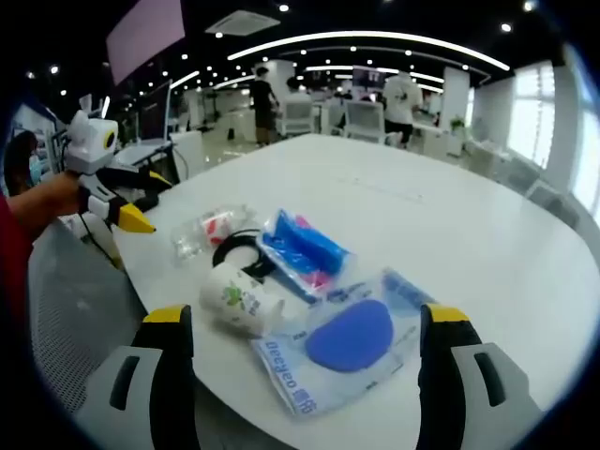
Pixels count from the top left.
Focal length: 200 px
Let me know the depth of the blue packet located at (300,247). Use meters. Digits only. 0.287
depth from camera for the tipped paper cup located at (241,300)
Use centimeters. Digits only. 18.7
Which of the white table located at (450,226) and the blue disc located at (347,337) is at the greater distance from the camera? white table
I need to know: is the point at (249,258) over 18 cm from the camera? Yep
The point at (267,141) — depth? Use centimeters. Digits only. 365.0
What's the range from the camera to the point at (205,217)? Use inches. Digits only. 12.8
